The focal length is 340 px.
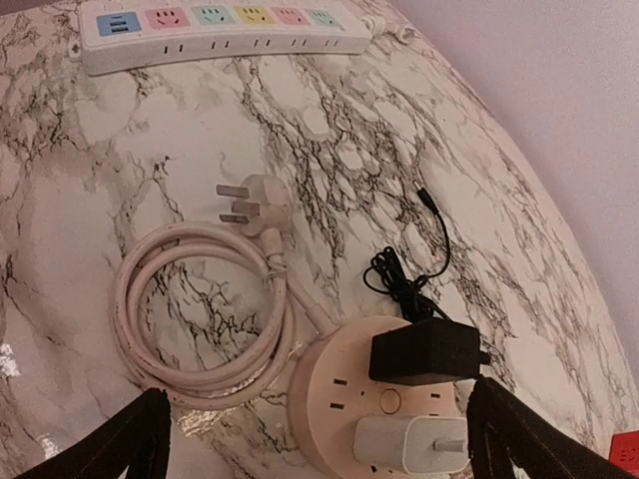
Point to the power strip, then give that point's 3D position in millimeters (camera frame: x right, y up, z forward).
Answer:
[220, 25], at (-78, 180, 249)

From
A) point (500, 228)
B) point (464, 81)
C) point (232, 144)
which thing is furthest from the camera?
point (464, 81)

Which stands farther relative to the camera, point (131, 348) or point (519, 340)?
point (519, 340)

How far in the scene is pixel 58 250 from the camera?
158 mm

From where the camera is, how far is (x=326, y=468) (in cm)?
14.9

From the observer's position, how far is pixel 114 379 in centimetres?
14.6

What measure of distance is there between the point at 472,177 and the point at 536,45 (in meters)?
0.269

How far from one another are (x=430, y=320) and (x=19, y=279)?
0.214m

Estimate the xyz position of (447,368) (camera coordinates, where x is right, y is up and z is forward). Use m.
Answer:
(0.060, -0.058, 0.137)

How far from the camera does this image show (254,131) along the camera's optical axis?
0.251 m

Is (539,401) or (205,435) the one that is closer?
(205,435)

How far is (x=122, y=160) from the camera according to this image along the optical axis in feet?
0.647

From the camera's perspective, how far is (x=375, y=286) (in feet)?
0.773

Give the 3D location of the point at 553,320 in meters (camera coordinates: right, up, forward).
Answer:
(0.274, -0.095, 0.316)

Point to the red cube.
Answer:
(624,454)

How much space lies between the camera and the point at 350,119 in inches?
11.97

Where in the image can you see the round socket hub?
(324,399)

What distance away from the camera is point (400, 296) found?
23.2 centimetres

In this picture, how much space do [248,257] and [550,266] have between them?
14.61 inches

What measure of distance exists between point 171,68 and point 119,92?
51 millimetres
